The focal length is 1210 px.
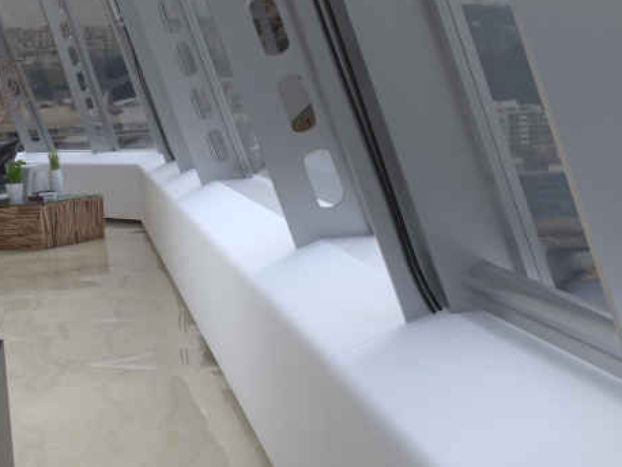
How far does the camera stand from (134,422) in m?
4.86

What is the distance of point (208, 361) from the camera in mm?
5885

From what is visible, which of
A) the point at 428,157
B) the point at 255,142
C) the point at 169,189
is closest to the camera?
the point at 428,157

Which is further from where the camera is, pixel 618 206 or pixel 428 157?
pixel 428 157

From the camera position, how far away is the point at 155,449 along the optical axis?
4464 millimetres

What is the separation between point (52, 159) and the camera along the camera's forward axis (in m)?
11.4

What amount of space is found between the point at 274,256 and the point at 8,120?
9651 millimetres

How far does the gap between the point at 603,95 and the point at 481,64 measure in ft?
3.78

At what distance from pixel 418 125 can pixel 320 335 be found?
25.9 inches

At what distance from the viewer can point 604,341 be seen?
2.14 m

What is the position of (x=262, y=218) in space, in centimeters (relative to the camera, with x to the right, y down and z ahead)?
(-22, -7, 550)

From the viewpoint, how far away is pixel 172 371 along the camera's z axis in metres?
5.73

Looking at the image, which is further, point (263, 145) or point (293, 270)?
point (263, 145)

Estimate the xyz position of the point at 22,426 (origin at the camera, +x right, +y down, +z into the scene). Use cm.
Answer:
(-117, 78, 490)

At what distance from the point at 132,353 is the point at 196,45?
2393 millimetres

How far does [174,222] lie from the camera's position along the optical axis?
24.9 ft

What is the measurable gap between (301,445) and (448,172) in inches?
38.6

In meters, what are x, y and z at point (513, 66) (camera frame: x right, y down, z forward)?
(0.42, -0.35, 2.49)

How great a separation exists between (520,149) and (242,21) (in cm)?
191

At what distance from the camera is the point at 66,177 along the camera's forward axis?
44.0ft

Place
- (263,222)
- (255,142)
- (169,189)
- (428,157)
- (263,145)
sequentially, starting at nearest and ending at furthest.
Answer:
1. (428,157)
2. (263,145)
3. (263,222)
4. (255,142)
5. (169,189)

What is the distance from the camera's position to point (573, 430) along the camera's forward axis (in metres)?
1.98

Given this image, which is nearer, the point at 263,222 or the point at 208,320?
the point at 263,222
